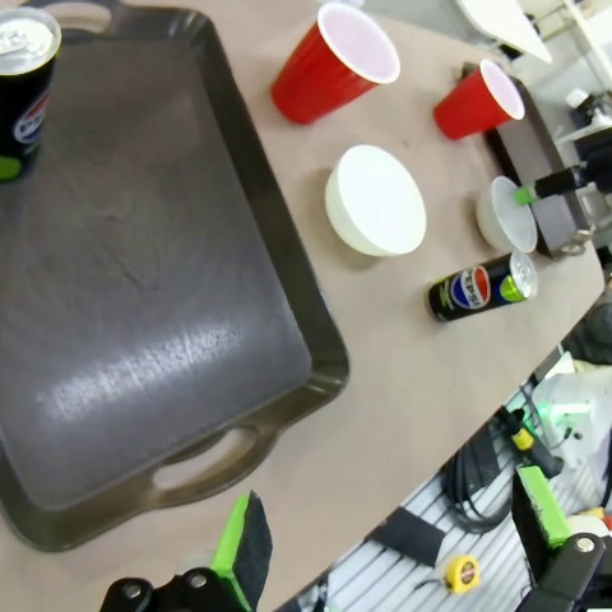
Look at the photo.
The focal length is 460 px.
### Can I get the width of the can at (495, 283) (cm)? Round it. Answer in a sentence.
To grasp the can at (495, 283), the gripper must open about 5 centimeters.

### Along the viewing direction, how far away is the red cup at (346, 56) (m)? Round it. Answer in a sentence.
The distance between the lens and the red cup at (346, 56) is 0.36 meters.

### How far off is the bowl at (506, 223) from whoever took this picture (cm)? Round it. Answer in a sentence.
Relative to the camera, the bowl at (506, 223) sits at a depth of 61 centimeters.

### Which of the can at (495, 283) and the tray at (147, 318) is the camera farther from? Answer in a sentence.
Between the can at (495, 283) and the tray at (147, 318), the object deeper in the scene is the can.

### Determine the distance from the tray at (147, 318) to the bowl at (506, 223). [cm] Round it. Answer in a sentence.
The distance of the tray at (147, 318) from the bowl at (506, 223) is about 49 centimeters.

